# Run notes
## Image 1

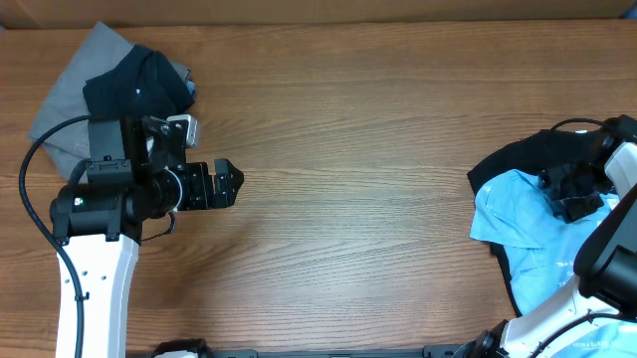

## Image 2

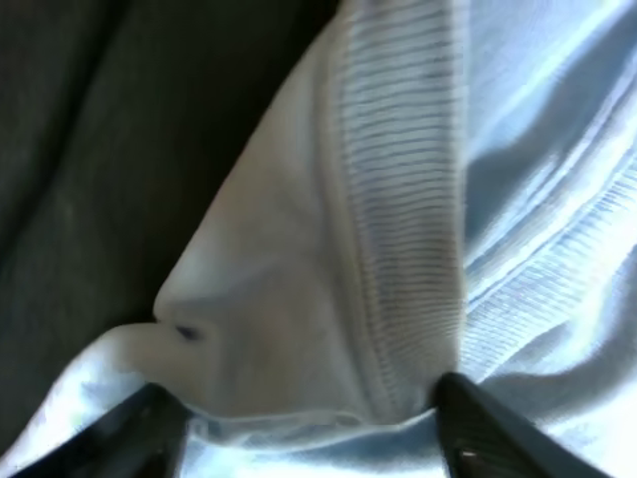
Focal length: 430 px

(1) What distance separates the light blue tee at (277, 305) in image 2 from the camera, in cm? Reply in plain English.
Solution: From where the picture was taken, the light blue tee at (277, 305) in image 2 is about 9.1 cm away.
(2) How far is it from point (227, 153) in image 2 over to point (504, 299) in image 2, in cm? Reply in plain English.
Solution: A straight line from point (227, 153) in image 2 to point (504, 299) in image 2 would be 6.4 cm long.
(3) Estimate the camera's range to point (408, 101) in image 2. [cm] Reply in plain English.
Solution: The distance from the camera to point (408, 101) in image 2 comes out to 7.6 cm.
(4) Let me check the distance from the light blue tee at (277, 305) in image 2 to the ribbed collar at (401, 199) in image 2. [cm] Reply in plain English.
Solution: The vector from the light blue tee at (277, 305) in image 2 to the ribbed collar at (401, 199) in image 2 has a length of 3.4 cm.
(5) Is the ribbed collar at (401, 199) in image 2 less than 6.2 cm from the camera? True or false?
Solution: false
